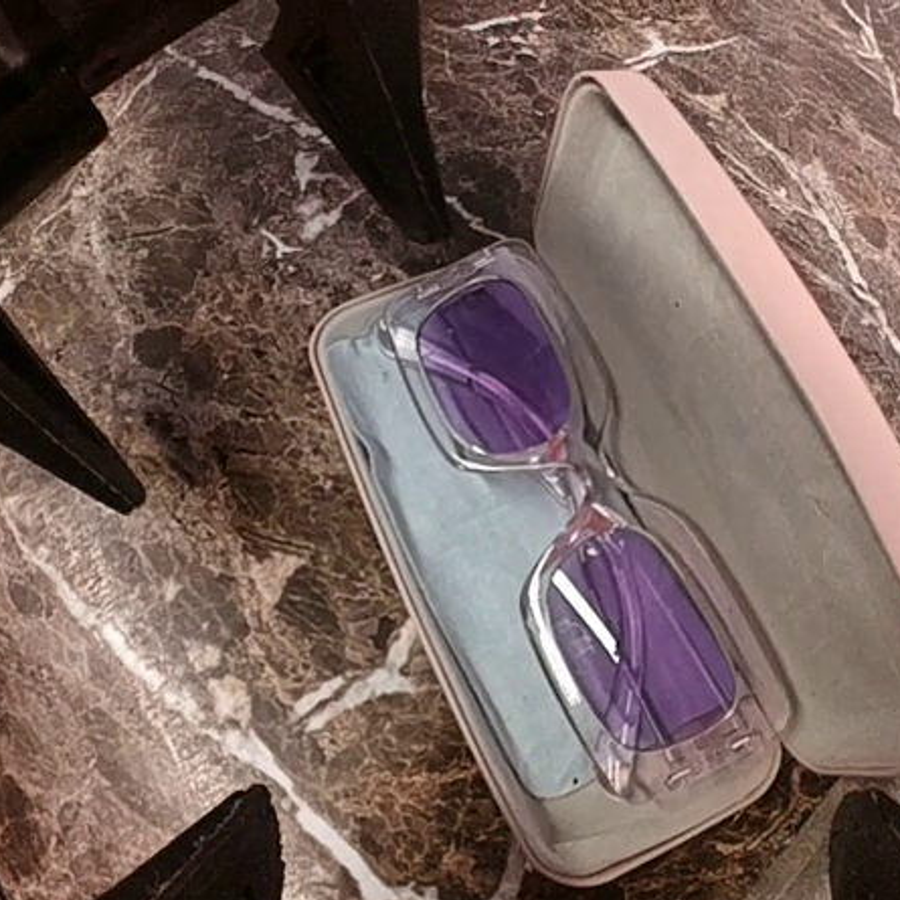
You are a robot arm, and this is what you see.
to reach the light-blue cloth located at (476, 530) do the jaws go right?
no
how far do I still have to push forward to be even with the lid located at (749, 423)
The lid located at (749, 423): 7.4 centimeters.
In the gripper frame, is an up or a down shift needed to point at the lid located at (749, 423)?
Move the gripper up.
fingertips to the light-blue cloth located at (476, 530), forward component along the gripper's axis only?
I'd say 9.1 centimeters.
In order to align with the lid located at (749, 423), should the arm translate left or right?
For the lid located at (749, 423), it's right.
